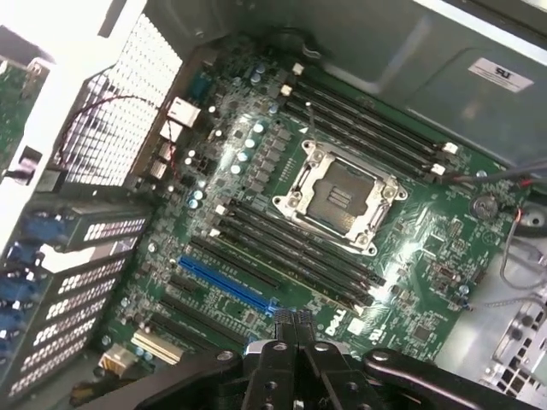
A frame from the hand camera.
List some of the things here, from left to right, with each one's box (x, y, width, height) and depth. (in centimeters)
red black wire: [57, 95, 121, 84], 17.7 cm
green motherboard: [97, 39, 427, 325], 29.9 cm
white PCI slot: [131, 330, 53, 35], 29.9 cm
black PCIe slot: [150, 313, 66, 37], 30.4 cm
black PCIe slot: [160, 294, 87, 52], 30.9 cm
black RAM slot: [168, 274, 30, 20], 30.0 cm
blue PCIe slot: [179, 255, 98, 59], 29.6 cm
black PCIe slot: [191, 237, 90, 53], 29.9 cm
black RAM slot: [220, 229, 153, 79], 30.3 cm
black PCIe slot: [221, 220, 152, 86], 30.1 cm
black RAM slot: [221, 220, 150, 82], 29.8 cm
black PCIe slot: [228, 200, 157, 86], 30.3 cm
black PCIe slot: [231, 209, 139, 75], 29.6 cm
silver CPU socket: [273, 140, 135, 116], 29.8 cm
black PCIe slot: [284, 101, 142, 78], 29.3 cm
black PCIe slot: [291, 91, 142, 77], 29.5 cm
black PCIe slot: [296, 77, 141, 78], 29.3 cm

